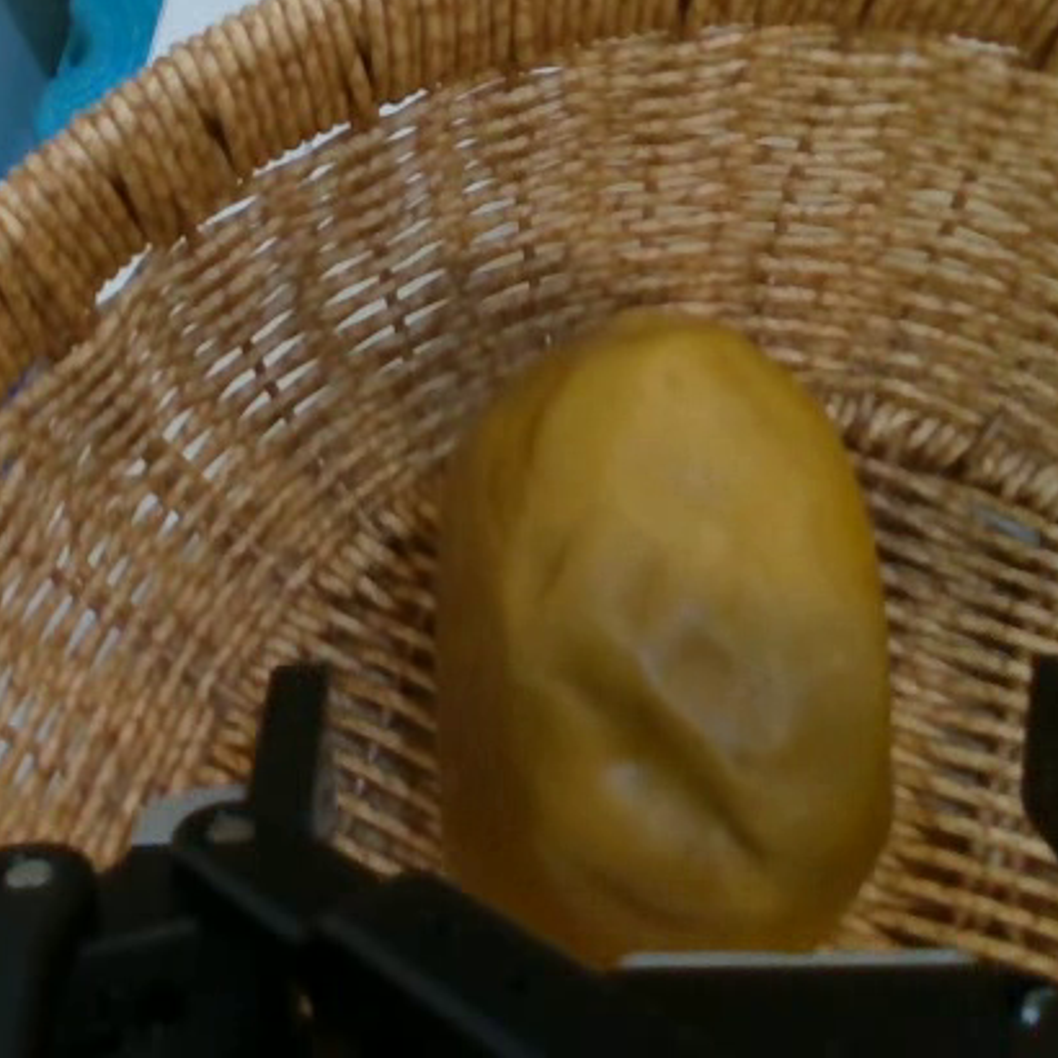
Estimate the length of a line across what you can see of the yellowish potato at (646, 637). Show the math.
Real size ≈ 5.6 cm
Edge pixels: (437, 637), (888, 637)
Apparent size = 888 - 437 = 451 px
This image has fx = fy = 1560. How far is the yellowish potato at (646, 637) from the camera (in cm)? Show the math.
Distance from the camera = focal length * real size / apparent size = 1560 * 5.6 / 451 = 19.4 cm
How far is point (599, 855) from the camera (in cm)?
17.8
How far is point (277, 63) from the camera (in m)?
0.205
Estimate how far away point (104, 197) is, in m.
0.202
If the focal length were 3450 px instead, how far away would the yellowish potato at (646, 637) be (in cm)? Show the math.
Distance from the camera = focal length * real size / apparent size = 3450 * 5.6 / 451 = 42.8 cm
